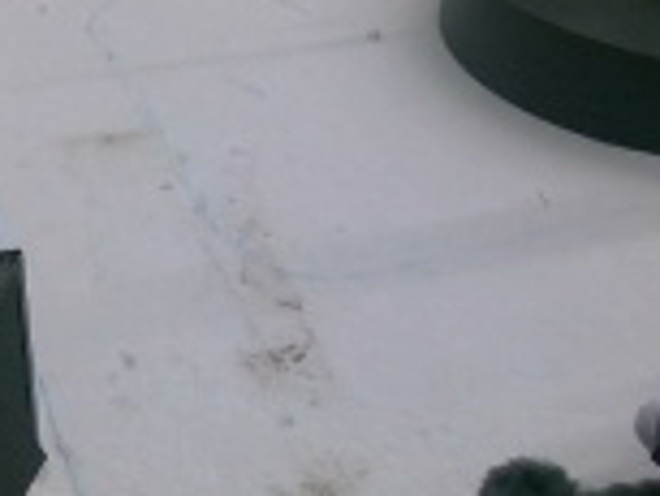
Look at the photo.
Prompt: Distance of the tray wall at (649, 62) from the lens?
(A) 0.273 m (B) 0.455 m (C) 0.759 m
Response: A

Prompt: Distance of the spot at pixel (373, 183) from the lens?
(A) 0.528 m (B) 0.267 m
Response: B

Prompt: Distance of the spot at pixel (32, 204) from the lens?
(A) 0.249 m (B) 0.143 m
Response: A

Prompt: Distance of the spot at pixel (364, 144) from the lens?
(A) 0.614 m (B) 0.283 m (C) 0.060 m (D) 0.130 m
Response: B

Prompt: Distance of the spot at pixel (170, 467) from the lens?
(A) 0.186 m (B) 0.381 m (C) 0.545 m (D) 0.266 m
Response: A

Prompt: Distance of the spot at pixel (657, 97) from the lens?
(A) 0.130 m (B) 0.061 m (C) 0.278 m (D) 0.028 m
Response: C

